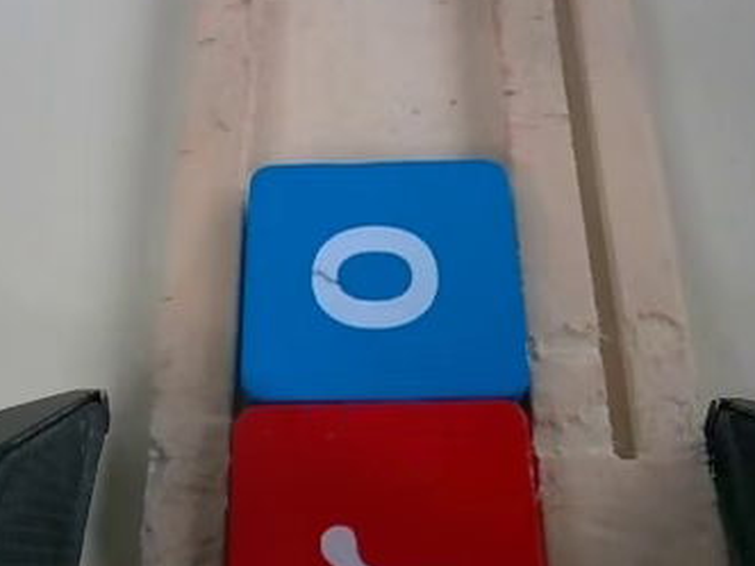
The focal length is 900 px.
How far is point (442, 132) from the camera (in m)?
0.114
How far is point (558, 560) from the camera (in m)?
0.089
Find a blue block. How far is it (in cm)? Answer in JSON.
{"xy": [380, 287], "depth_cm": 9.6}
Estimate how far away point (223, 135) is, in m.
0.112
